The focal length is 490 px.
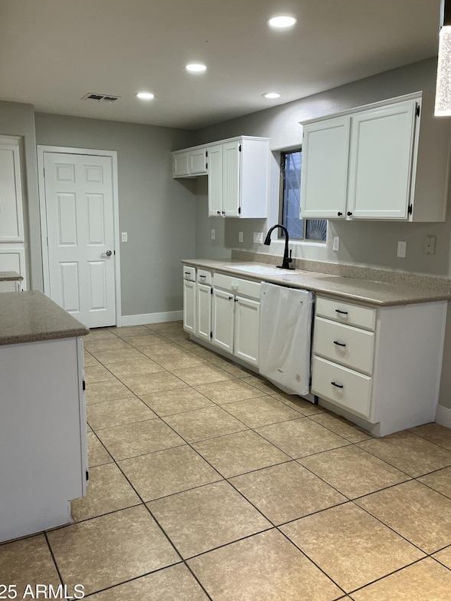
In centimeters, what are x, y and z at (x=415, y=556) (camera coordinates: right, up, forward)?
(77, -104, 200)

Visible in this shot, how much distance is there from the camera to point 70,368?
2096mm

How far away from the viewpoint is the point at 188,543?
2.06 m

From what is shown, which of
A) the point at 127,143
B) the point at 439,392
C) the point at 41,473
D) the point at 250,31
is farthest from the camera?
the point at 127,143

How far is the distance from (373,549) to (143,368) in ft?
9.09

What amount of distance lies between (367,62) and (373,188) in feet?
2.85

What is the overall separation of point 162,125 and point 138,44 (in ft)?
9.39

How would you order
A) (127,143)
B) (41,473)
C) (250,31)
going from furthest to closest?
(127,143)
(250,31)
(41,473)

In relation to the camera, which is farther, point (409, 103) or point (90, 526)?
point (409, 103)

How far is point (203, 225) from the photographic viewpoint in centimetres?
615

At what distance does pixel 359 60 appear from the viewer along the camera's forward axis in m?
3.25

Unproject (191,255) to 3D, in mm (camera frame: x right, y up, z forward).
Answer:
(-448, 584, 6379)

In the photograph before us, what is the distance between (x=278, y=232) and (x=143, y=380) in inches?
79.4

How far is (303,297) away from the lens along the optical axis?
345 cm

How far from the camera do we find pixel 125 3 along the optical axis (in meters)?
2.41

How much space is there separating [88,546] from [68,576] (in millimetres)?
168

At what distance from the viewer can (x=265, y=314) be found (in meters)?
3.90

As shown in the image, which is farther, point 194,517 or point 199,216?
point 199,216

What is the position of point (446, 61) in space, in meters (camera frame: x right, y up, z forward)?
(0.57, 0.62, 1.25)

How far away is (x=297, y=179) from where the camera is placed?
469 centimetres

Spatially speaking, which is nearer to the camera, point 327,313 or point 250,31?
point 250,31

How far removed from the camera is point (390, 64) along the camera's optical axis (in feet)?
10.9

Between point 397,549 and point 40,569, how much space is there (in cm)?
144
